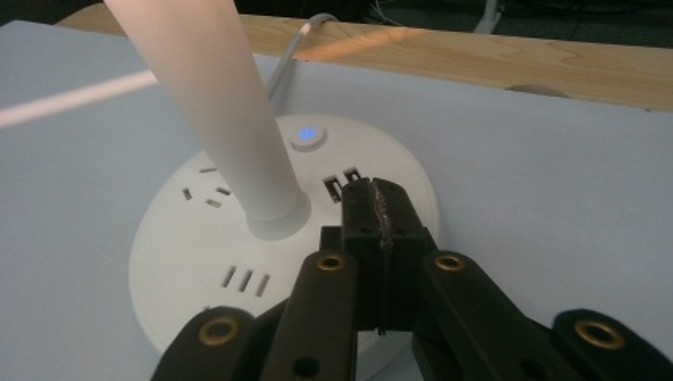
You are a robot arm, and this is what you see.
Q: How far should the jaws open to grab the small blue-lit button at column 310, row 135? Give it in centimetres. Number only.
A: 1.5
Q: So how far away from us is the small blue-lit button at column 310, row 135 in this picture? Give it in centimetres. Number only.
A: 15.1
